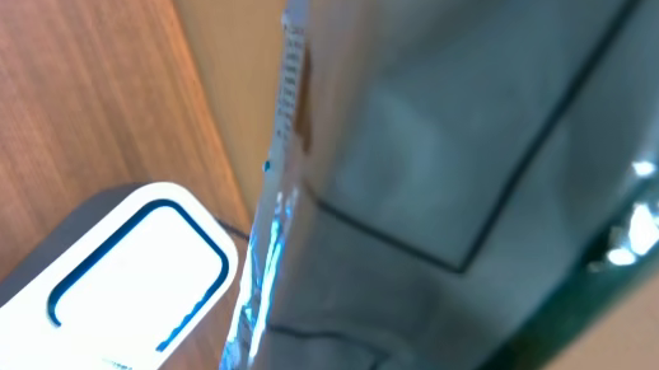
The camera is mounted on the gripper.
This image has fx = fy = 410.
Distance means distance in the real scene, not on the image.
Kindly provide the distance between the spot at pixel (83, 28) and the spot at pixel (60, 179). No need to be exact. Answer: 107mm
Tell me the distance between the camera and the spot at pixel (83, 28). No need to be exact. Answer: 282mm
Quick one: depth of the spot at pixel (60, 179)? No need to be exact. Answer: 264mm
